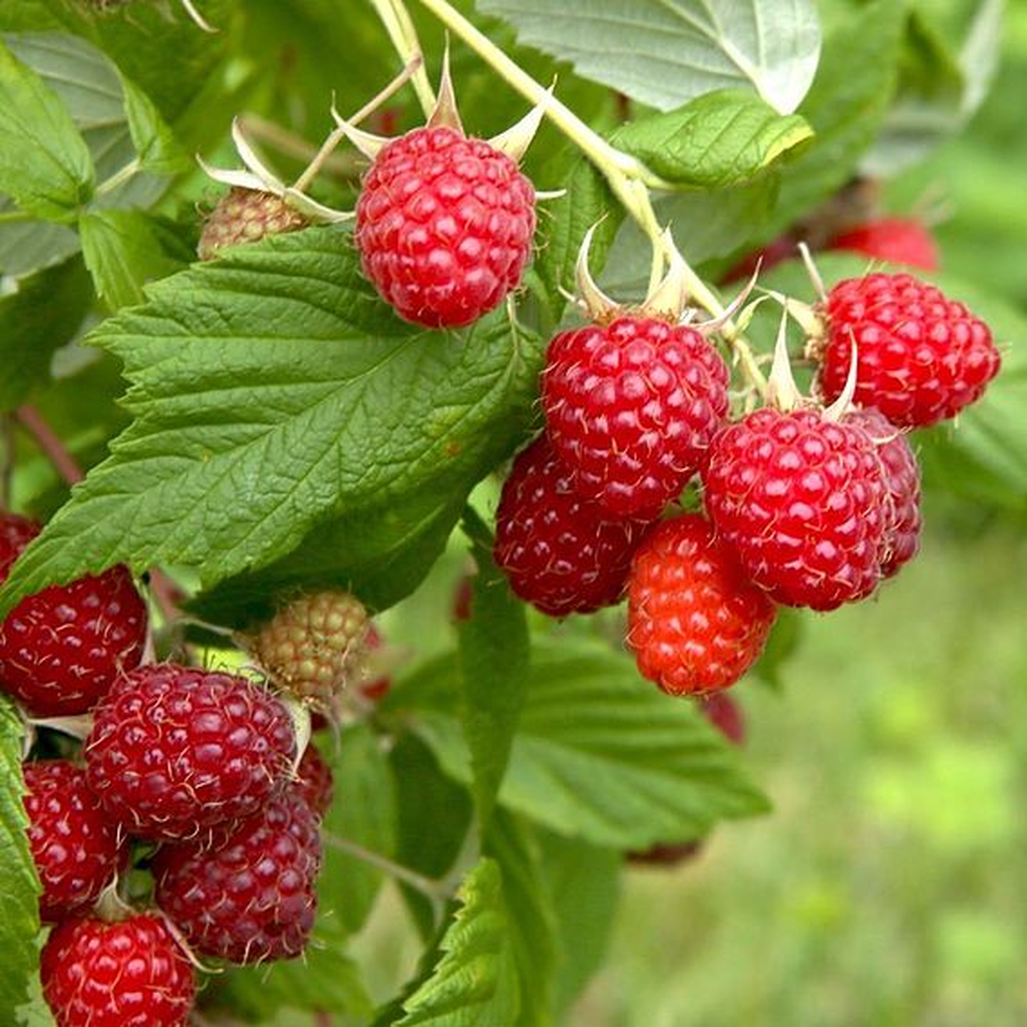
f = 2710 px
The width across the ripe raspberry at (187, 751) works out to 0.8 inches.
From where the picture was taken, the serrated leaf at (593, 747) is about 15.6 inches away.
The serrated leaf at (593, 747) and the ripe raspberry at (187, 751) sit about 5.4 inches from each other.
